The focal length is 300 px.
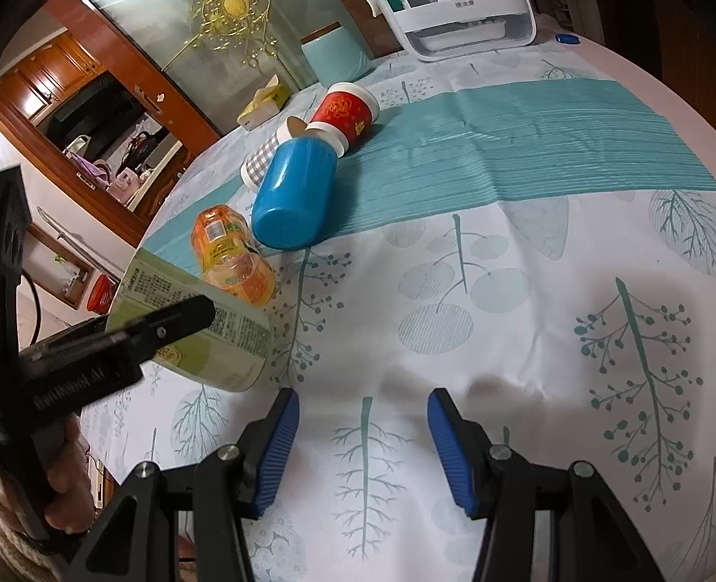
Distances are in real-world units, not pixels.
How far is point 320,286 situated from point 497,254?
13.0cm

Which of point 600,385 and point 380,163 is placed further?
point 380,163

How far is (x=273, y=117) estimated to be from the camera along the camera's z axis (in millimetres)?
590

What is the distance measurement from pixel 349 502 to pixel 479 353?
10.9 cm

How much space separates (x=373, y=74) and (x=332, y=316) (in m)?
0.519

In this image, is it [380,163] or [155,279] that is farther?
[380,163]

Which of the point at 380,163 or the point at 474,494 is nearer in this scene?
the point at 474,494

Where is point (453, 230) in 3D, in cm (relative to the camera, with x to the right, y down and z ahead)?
(6.6, -4.3, 19.7)

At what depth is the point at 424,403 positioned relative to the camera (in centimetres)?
14.7

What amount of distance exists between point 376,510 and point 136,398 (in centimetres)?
33.6

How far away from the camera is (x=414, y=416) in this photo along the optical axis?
0.146 metres

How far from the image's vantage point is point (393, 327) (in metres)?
0.180

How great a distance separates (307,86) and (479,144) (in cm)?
65.0

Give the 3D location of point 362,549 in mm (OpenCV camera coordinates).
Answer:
(2, 136, 115)

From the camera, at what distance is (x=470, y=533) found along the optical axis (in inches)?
3.93

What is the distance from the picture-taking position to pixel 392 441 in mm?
143

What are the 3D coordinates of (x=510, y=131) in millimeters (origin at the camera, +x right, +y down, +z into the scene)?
(141, -153, 226)

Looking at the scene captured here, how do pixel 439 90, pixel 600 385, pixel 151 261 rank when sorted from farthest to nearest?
1. pixel 439 90
2. pixel 151 261
3. pixel 600 385

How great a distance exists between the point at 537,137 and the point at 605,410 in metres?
0.229

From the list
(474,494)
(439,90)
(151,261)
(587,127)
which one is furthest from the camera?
(439,90)

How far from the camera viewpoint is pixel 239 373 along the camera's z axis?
172mm

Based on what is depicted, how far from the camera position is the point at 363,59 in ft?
1.518

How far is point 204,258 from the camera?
0.728ft
